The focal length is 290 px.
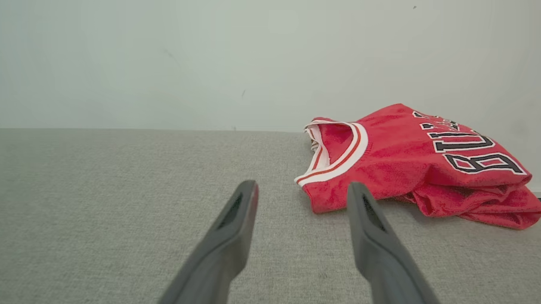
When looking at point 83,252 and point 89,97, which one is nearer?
point 83,252

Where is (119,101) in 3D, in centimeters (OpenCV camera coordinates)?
(-35.8, -12.0, 73.8)

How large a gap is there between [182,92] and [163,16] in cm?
16.6

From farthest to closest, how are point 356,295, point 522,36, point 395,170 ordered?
point 522,36, point 395,170, point 356,295

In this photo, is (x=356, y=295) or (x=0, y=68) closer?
(x=356, y=295)

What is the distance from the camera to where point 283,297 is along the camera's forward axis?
0.207 m

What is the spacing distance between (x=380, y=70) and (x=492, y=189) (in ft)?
1.521

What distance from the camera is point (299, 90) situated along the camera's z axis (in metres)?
0.695

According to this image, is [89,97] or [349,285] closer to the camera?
[349,285]

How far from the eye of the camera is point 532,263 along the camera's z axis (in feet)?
0.745

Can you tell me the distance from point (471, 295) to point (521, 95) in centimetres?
71.7

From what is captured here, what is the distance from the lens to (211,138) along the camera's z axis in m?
0.443

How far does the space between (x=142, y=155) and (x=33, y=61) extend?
531mm

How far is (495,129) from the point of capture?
0.712 metres

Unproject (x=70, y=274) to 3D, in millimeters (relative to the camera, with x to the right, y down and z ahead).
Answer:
(-144, 89, 226)

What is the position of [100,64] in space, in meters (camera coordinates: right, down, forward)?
(-0.382, -0.197, 0.698)

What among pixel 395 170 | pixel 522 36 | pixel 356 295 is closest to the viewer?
pixel 356 295

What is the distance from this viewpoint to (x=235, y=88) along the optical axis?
702 millimetres

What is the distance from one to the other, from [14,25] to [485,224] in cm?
93.4

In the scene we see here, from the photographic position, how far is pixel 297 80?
0.684m

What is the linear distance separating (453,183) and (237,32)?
0.539 meters

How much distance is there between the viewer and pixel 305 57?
2.155ft

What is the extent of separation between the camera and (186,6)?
2.045ft
